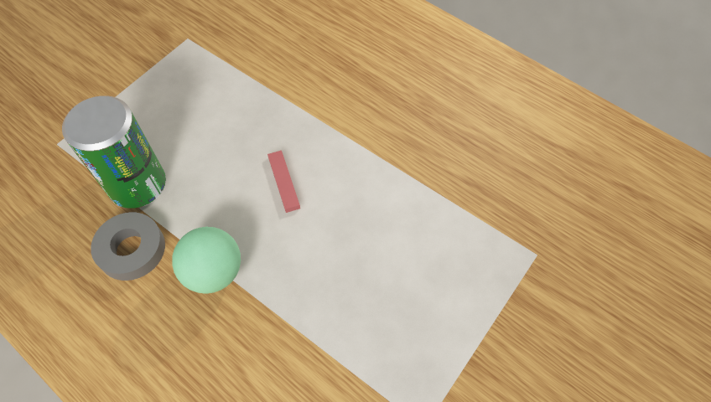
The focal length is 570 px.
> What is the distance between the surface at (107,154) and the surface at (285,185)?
18.8 cm
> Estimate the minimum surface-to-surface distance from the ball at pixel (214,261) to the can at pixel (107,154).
8.1 cm
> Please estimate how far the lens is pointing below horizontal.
61 degrees
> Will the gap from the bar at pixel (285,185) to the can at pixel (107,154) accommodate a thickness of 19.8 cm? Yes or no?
no
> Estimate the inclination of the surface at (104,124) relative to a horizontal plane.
0 degrees
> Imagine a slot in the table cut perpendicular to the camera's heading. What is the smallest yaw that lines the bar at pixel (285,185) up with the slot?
71 degrees
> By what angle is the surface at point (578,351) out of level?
0 degrees
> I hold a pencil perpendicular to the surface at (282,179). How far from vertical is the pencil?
0 degrees
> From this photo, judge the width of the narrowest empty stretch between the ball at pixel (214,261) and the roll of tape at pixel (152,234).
2.9 cm
